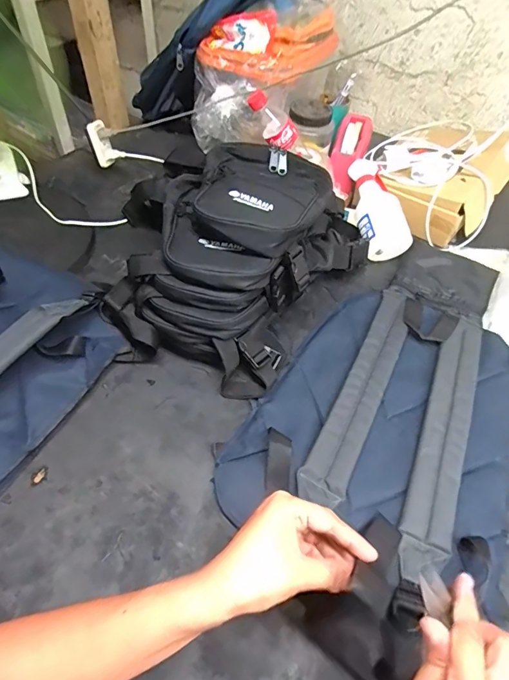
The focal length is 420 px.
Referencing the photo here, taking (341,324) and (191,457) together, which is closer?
(191,457)

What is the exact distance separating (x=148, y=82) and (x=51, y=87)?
1.666 ft

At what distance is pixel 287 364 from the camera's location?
1.963 ft

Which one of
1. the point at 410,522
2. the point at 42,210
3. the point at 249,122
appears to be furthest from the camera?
the point at 249,122

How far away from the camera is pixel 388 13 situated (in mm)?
972

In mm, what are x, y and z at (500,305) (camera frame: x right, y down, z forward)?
(386, -54, 658)

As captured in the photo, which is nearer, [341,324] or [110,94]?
[341,324]

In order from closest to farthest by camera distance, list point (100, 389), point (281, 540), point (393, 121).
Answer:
1. point (281, 540)
2. point (100, 389)
3. point (393, 121)

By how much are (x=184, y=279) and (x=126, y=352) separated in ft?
0.467

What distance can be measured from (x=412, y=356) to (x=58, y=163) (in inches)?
32.97

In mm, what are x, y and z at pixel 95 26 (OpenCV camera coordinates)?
(-378, -741, 994)

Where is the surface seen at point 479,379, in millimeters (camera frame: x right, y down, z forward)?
(312, 55, 582)

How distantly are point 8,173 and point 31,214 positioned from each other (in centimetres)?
12.2

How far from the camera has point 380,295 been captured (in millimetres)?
687

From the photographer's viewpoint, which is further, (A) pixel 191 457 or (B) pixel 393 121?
(B) pixel 393 121

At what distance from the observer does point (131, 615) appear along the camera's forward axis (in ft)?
0.951

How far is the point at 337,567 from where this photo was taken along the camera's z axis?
0.986 feet

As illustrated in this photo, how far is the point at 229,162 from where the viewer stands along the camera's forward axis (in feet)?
2.160

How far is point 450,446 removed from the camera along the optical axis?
0.504 meters

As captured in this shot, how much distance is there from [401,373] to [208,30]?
73.7 cm

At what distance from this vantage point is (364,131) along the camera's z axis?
2.842ft

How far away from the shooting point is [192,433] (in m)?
0.527

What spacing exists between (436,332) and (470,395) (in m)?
0.107
